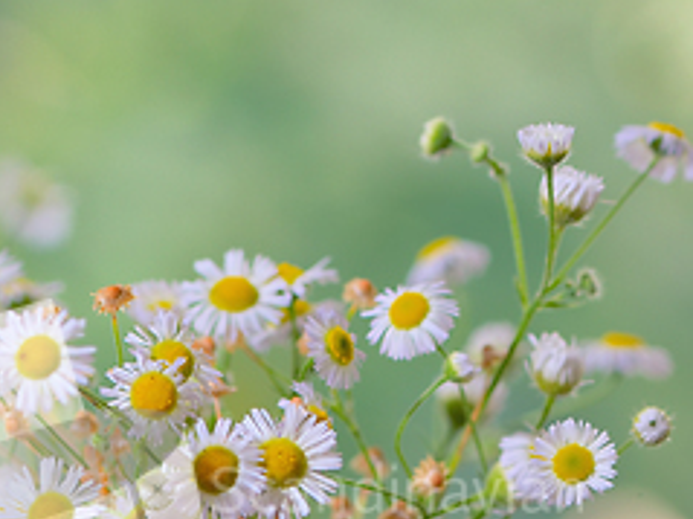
(1) Can you tell how far the bouquet of daisies located at 291,462 is from the camera?
[1] 364 millimeters
[2] 168 millimeters
Solution: [1]
(2) How far off is the green stem located at 598,230 from whoever took this picture?
[1] 754 millimeters
[2] 208 millimeters
[3] 109 millimeters
[4] 396 millimeters
Solution: [4]
